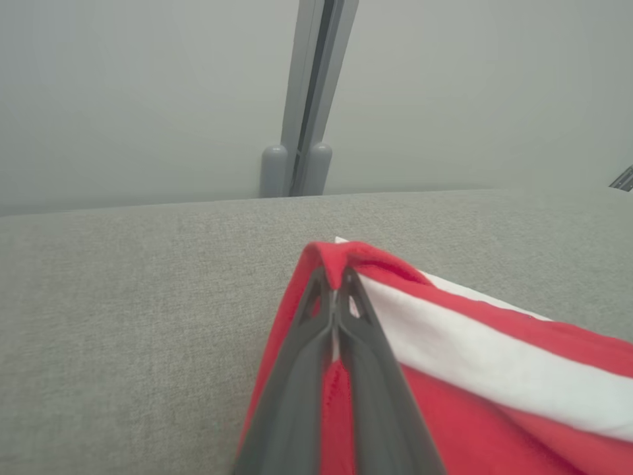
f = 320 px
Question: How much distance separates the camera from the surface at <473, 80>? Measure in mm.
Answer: 460 millimeters

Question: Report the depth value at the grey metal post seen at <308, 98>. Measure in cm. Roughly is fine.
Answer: 43 centimeters

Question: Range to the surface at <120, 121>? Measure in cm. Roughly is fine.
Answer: 37 centimeters

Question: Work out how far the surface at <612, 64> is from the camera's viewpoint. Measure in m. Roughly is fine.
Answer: 0.49 meters

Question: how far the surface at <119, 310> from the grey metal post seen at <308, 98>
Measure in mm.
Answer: 361 millimeters

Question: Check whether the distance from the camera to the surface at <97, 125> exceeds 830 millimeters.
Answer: no

